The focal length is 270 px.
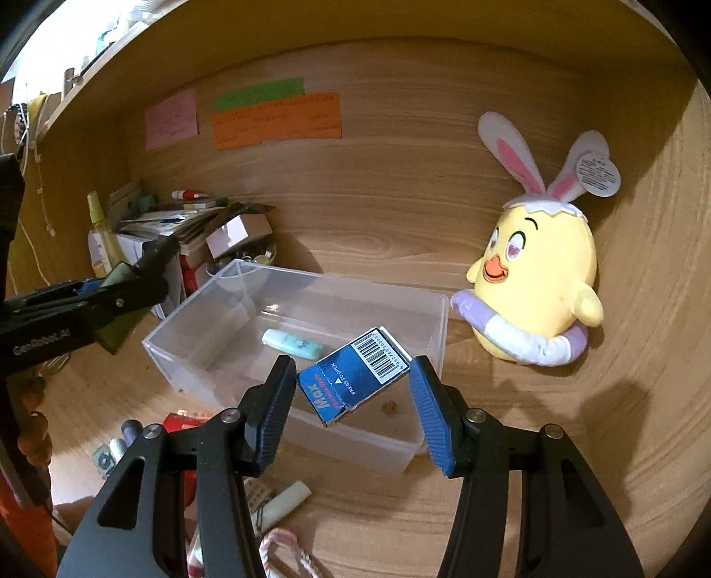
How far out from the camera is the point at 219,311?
0.989ft

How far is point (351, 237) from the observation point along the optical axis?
0.38m

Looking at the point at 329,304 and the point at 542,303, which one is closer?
the point at 542,303

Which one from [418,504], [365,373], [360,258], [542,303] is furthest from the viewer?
[360,258]

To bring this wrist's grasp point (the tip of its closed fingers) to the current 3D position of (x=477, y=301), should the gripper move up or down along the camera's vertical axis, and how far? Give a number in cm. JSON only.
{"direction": "up", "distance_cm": 3.0}

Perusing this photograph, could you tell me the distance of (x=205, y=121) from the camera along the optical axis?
0.32 metres

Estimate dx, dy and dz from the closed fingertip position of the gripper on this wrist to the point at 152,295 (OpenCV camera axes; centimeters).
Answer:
(-12.3, -3.6, 0.8)

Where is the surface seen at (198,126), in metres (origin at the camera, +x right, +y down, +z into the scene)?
(-0.241, -0.269, 0.326)

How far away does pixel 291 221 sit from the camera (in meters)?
0.39

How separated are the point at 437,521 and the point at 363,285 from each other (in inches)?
9.08

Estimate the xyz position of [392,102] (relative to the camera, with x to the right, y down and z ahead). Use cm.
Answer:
(5.0, -22.9, 26.6)

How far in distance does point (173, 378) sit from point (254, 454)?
9.54 inches

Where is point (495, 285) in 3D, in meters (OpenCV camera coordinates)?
(0.139, -0.010, 0.239)

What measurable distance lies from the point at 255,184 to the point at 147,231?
0.577ft

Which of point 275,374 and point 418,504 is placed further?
point 418,504

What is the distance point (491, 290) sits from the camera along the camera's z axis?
0.796ft

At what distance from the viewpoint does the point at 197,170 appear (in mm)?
373

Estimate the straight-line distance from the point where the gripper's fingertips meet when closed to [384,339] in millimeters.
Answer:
21

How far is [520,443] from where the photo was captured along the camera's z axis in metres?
0.06

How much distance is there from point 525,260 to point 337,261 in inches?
10.58

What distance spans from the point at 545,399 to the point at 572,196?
21.2 centimetres

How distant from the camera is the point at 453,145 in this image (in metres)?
0.28

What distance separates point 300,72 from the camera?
0.855ft

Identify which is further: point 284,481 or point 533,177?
point 533,177

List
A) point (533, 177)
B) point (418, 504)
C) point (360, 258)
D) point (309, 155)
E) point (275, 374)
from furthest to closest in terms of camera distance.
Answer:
point (360, 258)
point (309, 155)
point (533, 177)
point (418, 504)
point (275, 374)

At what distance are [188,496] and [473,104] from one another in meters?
0.47

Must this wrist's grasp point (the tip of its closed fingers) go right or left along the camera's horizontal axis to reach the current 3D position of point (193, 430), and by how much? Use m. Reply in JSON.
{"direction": "left", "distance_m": 0.051}
